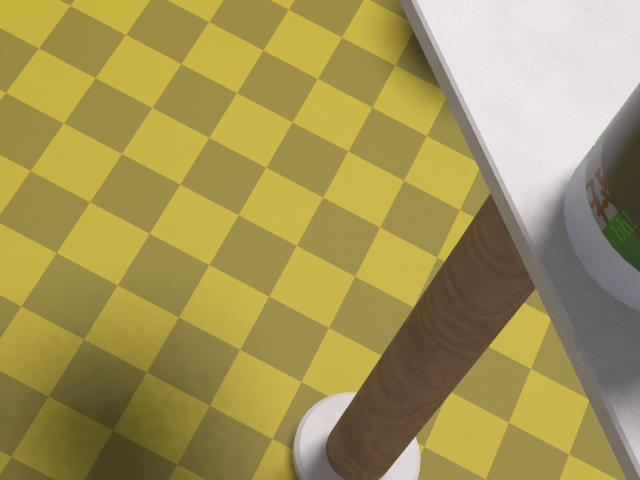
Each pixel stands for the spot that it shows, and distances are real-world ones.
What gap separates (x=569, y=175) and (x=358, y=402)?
8.44 inches

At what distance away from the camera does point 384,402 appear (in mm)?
562

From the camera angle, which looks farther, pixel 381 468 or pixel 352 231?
pixel 352 231

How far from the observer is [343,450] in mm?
612

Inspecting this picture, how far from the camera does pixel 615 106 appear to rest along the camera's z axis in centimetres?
41.1

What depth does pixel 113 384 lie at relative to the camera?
63.2 cm

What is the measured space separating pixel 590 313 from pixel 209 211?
33.4cm

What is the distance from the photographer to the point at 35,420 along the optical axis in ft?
2.020

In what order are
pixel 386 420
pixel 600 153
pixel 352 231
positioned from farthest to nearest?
pixel 352 231 > pixel 386 420 > pixel 600 153

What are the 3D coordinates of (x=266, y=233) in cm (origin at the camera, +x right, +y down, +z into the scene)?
(-2.5, -0.3, 68.7)

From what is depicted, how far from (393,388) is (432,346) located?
1.69 inches

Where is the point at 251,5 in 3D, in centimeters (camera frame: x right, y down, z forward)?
(-3.5, -12.0, 74.9)

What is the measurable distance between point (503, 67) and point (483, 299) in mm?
97

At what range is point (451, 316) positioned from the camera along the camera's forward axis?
0.495 m

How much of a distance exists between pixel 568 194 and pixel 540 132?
0.022 meters

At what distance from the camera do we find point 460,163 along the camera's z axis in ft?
2.405

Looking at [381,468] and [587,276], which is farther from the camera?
[381,468]

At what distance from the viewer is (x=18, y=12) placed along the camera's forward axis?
0.713 meters

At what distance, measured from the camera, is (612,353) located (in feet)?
1.217

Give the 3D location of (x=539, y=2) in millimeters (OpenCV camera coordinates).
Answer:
(64, -69, 423)

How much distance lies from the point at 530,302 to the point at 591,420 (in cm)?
6.4

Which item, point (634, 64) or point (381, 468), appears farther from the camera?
point (381, 468)

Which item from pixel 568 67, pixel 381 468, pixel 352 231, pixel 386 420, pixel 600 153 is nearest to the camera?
pixel 600 153
